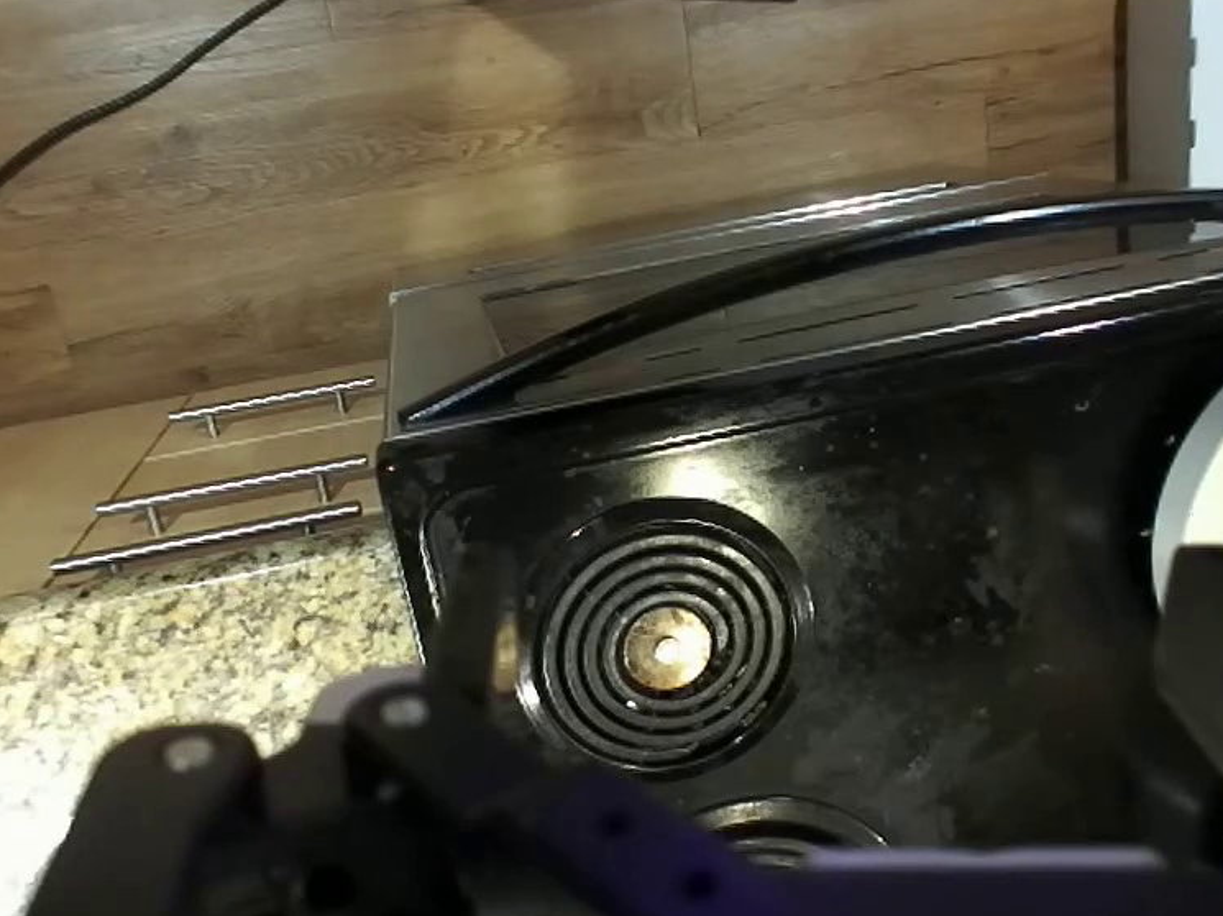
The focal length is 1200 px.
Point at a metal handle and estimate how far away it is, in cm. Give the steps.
Pixel: (174, 545)
Opposite edges: (51, 571), (359, 510)
Apparent size = sqrt((359 - 51)**2 + (571 - 510)**2) = 314 px
Physical size ~ 19.2 cm
Depth = focal length * physical size / apparent size = 1200 * 19.2 / 314 = 73.4 cm
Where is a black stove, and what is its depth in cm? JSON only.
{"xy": [808, 488], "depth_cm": 72.4}
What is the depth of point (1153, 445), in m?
0.76
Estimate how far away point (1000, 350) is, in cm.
72.3
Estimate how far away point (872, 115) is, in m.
1.56
